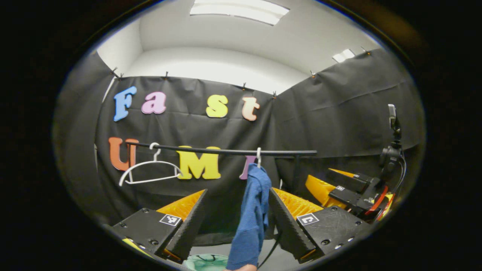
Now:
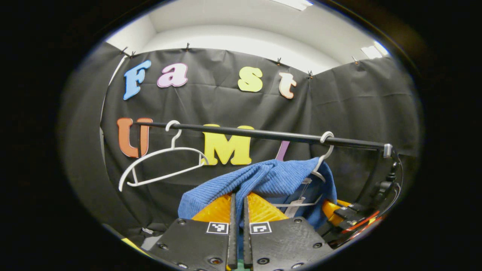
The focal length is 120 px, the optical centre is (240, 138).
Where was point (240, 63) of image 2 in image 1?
[209, 91]
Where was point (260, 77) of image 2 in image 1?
[225, 104]
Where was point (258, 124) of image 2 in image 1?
[223, 145]
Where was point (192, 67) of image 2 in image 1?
[169, 95]
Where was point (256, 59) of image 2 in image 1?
[223, 86]
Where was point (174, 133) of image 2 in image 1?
[155, 151]
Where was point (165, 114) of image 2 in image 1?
[148, 136]
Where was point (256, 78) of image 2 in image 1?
[222, 105]
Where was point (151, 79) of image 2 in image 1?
[136, 105]
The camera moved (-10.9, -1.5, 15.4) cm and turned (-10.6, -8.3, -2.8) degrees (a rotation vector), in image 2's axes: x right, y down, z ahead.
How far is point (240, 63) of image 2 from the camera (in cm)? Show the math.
Same point in image 1: (209, 91)
Lens distortion: too large to triangulate
Depth by eye ≈ 69.9 cm
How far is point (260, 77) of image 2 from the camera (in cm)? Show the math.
Same point in image 1: (225, 104)
Lens distortion: too large to triangulate
Depth by eye ≈ 75.1 cm
